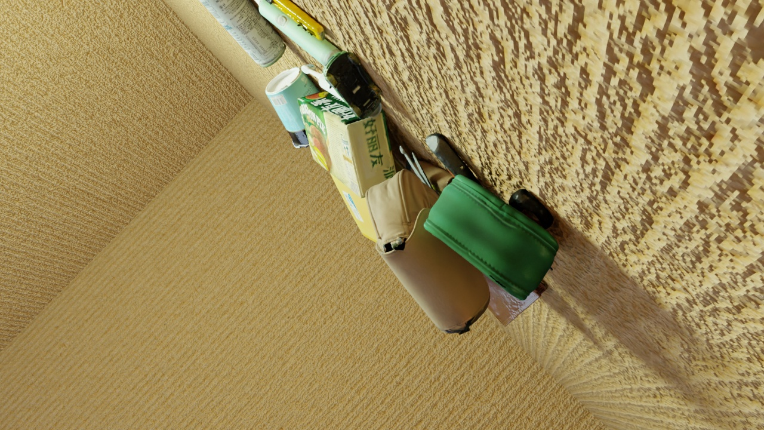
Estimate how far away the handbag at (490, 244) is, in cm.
56.2
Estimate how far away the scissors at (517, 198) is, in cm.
61.6
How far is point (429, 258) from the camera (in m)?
0.63
